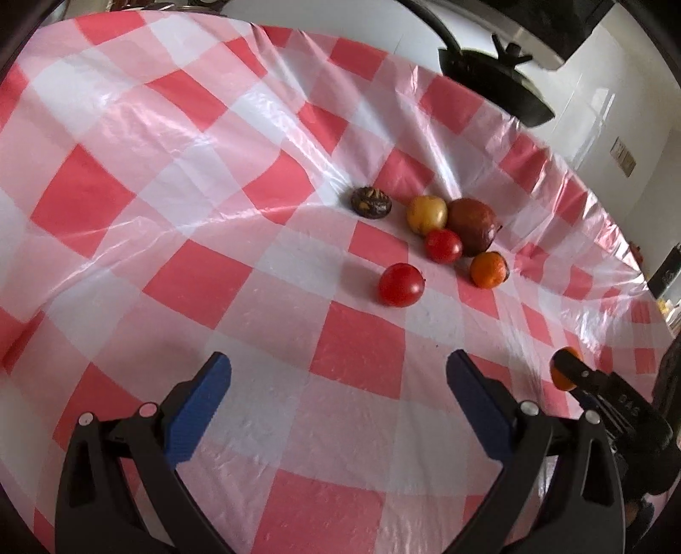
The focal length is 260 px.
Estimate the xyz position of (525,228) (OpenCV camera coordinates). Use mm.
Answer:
(240, -68, 273)

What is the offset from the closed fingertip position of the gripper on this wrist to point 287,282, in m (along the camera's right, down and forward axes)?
(-0.034, -0.033, 0.042)

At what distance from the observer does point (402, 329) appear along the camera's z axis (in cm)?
17.8

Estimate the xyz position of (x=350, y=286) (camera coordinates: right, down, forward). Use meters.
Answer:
(0.008, 0.004, 0.189)

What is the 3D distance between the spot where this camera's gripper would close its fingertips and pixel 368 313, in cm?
5.3

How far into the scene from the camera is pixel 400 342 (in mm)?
170

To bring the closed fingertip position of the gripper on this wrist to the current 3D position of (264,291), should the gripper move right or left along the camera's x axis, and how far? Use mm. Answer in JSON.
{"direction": "left", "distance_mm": 47}

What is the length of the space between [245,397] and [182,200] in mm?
131

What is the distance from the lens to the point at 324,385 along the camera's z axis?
13.3 cm

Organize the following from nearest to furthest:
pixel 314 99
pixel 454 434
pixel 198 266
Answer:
pixel 454 434
pixel 198 266
pixel 314 99

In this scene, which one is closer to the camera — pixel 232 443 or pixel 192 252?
pixel 232 443

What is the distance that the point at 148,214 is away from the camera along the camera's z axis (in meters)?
0.134

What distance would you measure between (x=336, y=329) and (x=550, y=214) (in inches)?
11.90

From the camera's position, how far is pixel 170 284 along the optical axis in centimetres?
13.8

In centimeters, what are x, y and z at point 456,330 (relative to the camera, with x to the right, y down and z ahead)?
(9.6, 4.1, 19.7)

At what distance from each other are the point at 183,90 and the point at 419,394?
25.0 cm

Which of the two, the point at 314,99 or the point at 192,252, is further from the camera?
the point at 314,99

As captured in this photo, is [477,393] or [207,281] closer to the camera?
[477,393]

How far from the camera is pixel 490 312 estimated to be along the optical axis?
231 mm

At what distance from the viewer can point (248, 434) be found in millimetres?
102

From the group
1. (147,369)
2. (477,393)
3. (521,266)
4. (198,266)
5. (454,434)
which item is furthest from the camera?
(521,266)

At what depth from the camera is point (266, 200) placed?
7.96 inches

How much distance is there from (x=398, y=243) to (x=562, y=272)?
11.13 inches

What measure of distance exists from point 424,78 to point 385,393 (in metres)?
0.289

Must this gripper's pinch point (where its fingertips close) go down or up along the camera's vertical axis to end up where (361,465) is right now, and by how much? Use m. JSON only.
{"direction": "down", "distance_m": 0.058}

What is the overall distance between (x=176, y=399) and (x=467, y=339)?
0.666ft

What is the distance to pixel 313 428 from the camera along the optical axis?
11.4 centimetres
